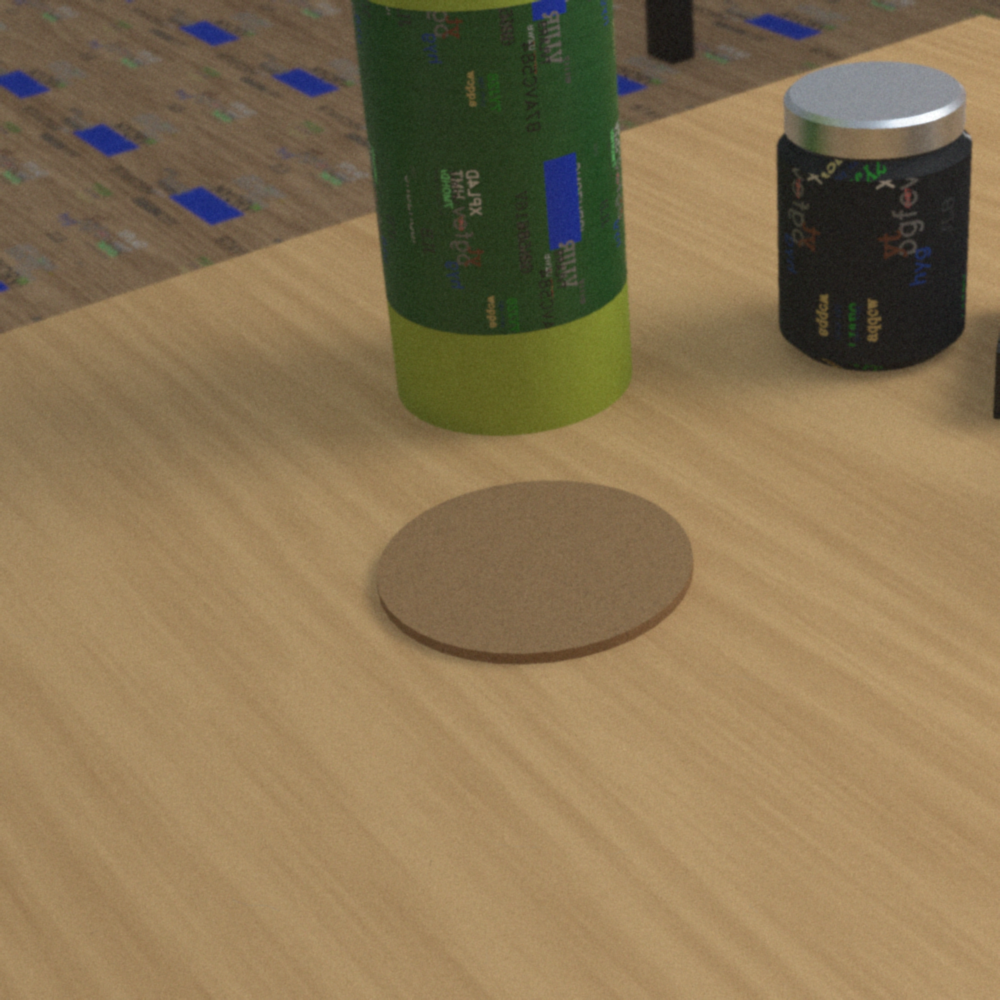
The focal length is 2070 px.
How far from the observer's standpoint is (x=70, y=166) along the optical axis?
2.96 metres

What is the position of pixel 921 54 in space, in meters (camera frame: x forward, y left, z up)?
(1.038, -0.211, 0.223)

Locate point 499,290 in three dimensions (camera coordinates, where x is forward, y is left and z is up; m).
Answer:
(0.708, 0.000, 0.072)

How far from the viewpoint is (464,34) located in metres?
0.66

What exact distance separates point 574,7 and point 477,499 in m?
0.16

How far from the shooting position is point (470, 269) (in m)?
0.70

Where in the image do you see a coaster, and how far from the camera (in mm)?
(535,572), 652 mm

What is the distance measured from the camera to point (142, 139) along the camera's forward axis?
3.03 metres

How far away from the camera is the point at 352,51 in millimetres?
3297

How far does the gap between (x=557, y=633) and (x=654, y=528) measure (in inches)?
2.54

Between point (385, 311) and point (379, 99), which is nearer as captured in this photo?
point (379, 99)

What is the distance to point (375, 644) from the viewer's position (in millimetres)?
633

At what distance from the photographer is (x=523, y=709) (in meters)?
0.60

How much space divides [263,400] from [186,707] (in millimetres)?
191

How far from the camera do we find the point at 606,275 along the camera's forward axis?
28.57 inches

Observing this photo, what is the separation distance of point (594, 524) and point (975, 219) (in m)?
0.28

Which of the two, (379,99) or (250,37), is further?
(250,37)

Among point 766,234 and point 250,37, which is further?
point 250,37
